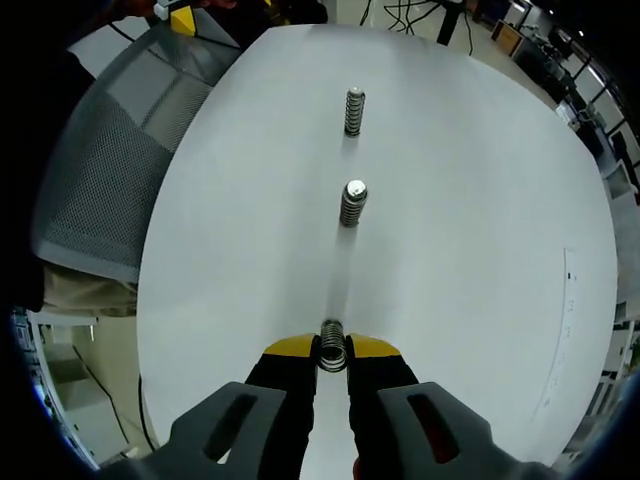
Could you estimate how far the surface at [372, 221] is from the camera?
Depth: 17.5 cm.
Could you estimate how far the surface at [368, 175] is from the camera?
Depth: 18.4 cm.
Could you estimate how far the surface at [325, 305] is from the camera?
Depth: 16.2 cm.
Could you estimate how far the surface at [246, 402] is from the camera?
Depth: 4.8 cm.
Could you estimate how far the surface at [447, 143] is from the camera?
Depth: 19.3 cm.
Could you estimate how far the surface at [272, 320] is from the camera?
Depth: 16.0 cm.
